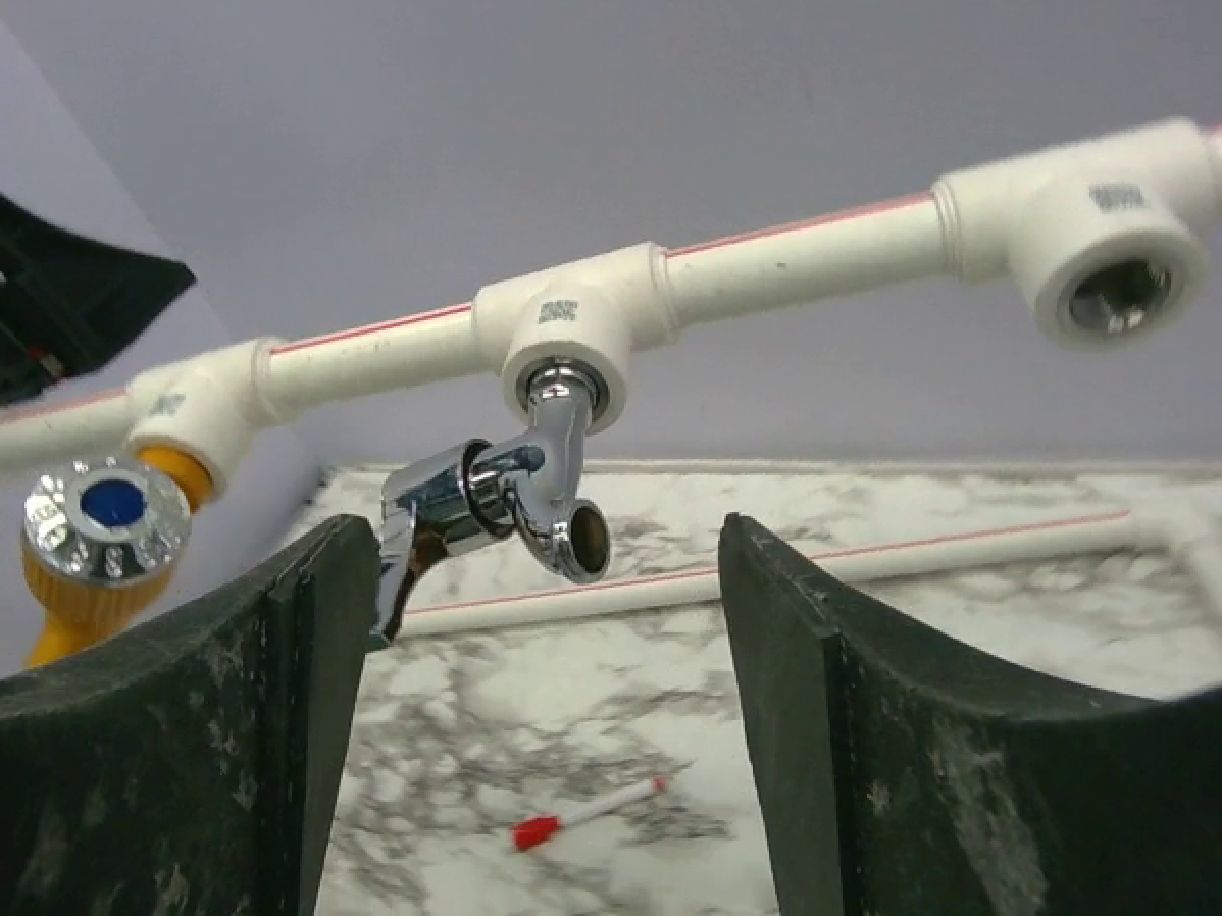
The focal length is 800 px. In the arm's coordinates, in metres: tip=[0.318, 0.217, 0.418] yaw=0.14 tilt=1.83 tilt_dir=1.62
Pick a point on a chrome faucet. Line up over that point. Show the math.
Chrome faucet: pixel (462, 498)
Spot straight below the gripper: below the image
Offset right in the image ~ -0.032 m
Offset up in the image ~ 0.050 m
Image right, in the arm's axes = (cos(yaw), sin(yaw)) = (cos(0.14), sin(0.14)) = (0.990, 0.140)
Image up, in the arm's axes = (-sin(yaw), cos(yaw)) = (-0.140, 0.990)
Move = offset right * image right + offset up * image up = -0.032 * (0.990, 0.140) + 0.050 * (-0.140, 0.990) = (-0.039, 0.045) m
Goal = tip + move = (0.318, 0.217) + (-0.039, 0.045) = (0.279, 0.262) m
Distance to move = sqrt((-0.039)**2 + 0.045**2) = 0.060 m
Lined up before moving (within 0.02 m)? 0.060 >= 0.02, so no
